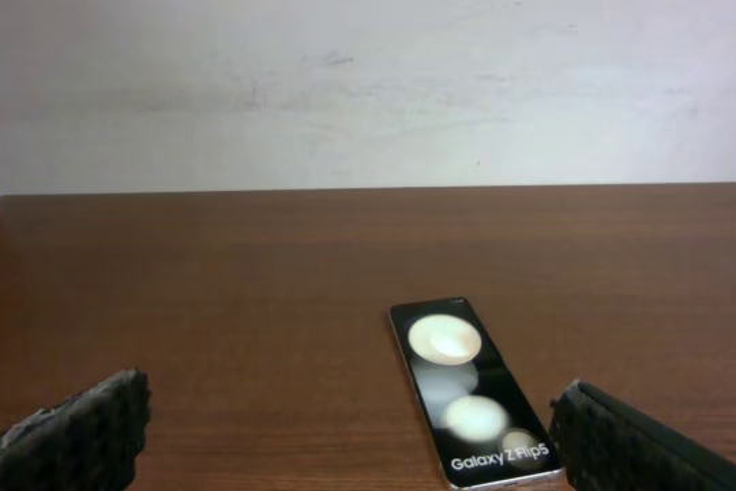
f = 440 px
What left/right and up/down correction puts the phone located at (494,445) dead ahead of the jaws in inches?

3.2 to the right, 6.0 down

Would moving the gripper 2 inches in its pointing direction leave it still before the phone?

Yes.

